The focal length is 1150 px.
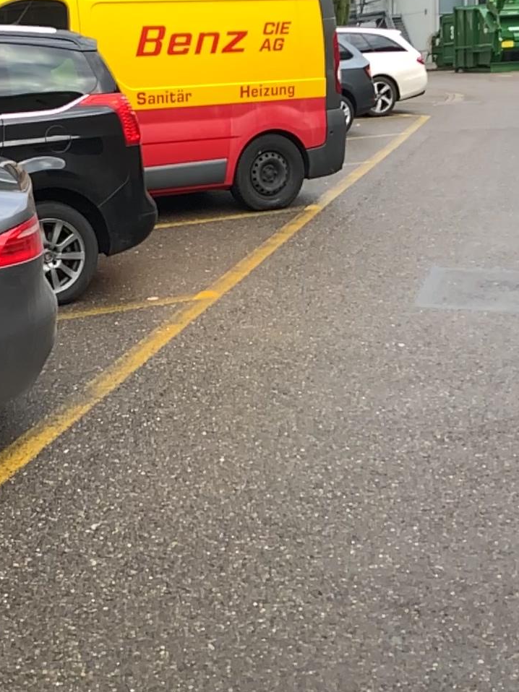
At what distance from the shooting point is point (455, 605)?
3.23m

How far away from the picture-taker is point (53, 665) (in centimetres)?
295

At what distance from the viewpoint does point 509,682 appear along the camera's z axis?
9.45 feet

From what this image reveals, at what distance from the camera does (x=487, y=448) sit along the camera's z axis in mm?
4308

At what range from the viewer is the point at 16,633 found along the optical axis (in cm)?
310

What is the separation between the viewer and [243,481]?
160 inches

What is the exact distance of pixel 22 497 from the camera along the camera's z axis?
3.94 metres

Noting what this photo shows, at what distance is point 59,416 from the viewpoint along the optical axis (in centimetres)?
470

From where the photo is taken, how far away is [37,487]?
13.2ft
